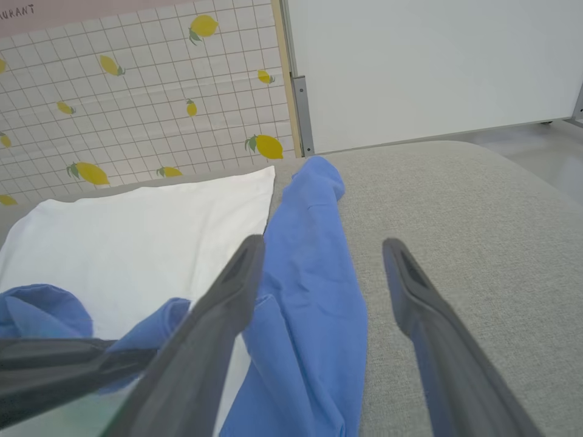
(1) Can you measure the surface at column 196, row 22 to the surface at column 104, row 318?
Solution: 80.3cm
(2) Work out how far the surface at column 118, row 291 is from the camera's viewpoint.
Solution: 28.9cm
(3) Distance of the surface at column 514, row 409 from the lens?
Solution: 5.0cm
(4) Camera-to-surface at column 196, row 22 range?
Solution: 79.1cm
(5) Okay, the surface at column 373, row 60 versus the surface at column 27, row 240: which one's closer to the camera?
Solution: the surface at column 27, row 240
